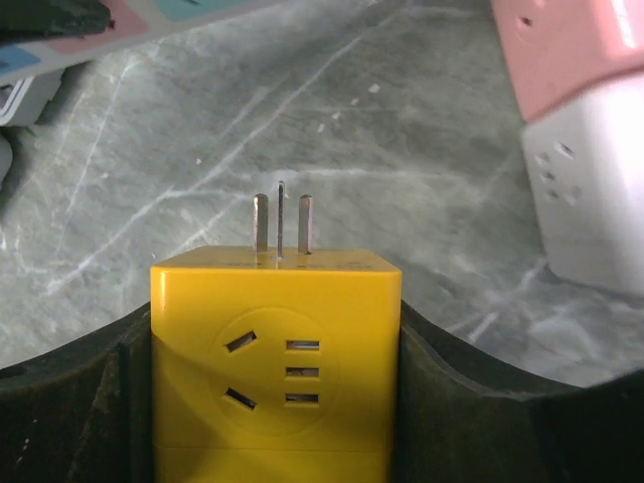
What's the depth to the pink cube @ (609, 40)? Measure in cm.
11.0 cm
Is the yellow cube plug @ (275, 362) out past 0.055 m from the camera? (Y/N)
Y
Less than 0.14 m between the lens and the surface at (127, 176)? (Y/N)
N
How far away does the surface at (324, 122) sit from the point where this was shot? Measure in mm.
204 mm
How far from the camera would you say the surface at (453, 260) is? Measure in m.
0.191 m
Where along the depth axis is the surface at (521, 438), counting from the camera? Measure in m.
0.051 m
